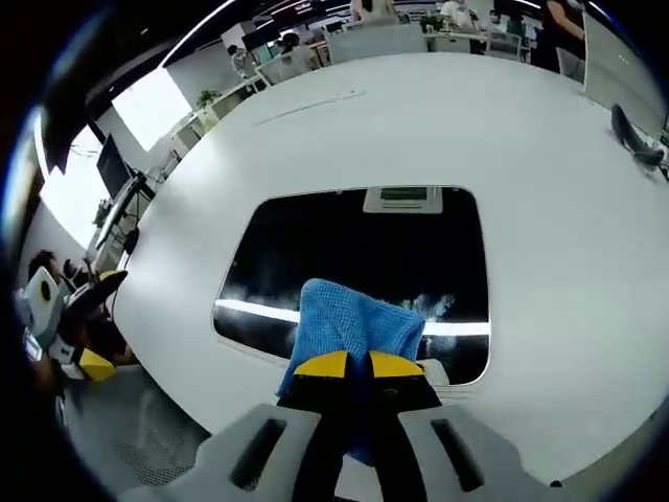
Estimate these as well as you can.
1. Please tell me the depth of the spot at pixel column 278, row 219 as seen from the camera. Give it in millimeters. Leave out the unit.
221
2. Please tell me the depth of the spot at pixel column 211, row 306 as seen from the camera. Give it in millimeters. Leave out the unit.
195
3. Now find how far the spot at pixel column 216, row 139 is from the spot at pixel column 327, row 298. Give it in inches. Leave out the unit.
28.8
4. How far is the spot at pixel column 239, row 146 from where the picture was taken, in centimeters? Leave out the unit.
41.5
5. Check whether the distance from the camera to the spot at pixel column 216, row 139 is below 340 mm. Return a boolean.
false
